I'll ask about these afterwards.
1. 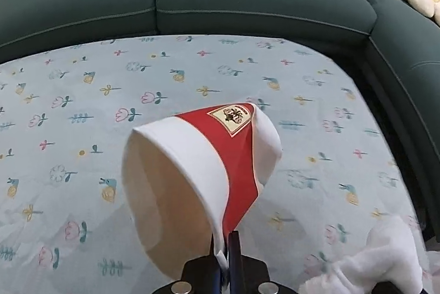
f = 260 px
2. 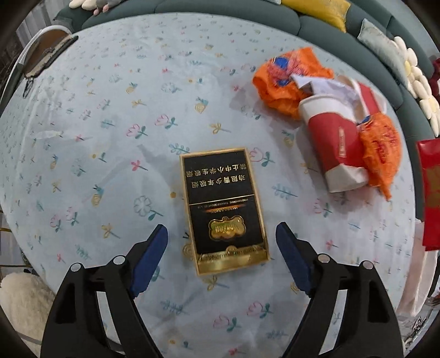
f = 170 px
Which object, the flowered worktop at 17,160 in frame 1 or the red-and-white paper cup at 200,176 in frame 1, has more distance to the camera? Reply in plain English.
Between the flowered worktop at 17,160 in frame 1 and the red-and-white paper cup at 200,176 in frame 1, the object deeper in the scene is the flowered worktop.

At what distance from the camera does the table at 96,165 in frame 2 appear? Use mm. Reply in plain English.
The distance from the camera to the table at 96,165 in frame 2 is 133 millimetres.

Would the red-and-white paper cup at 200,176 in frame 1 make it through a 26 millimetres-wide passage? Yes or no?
No

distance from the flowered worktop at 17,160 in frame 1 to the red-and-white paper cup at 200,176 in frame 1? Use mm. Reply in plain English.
A straight line from the flowered worktop at 17,160 in frame 1 to the red-and-white paper cup at 200,176 in frame 1 would be 196 millimetres long.

